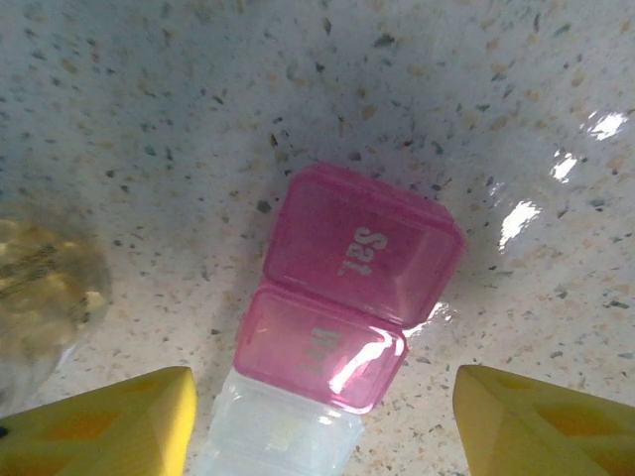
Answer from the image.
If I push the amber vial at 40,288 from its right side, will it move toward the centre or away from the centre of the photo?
away from the centre
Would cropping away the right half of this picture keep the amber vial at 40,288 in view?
yes
